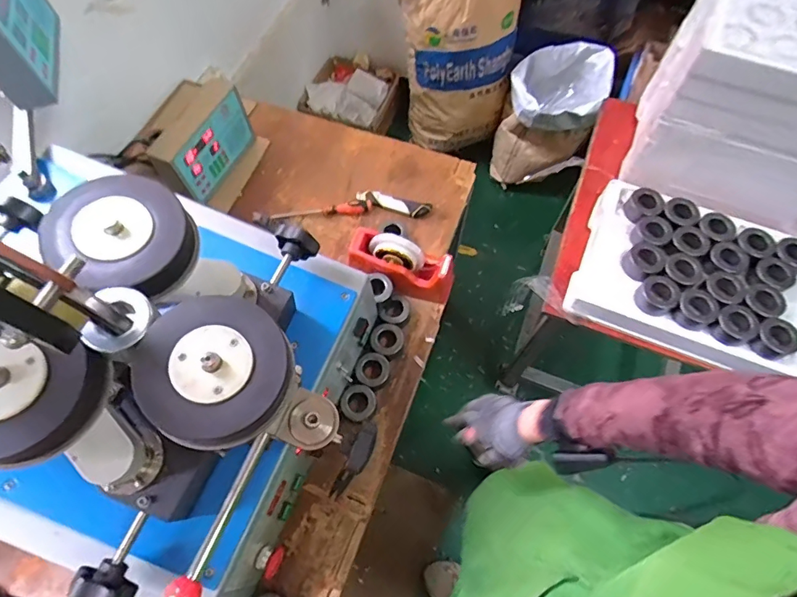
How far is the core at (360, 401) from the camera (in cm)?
80.1
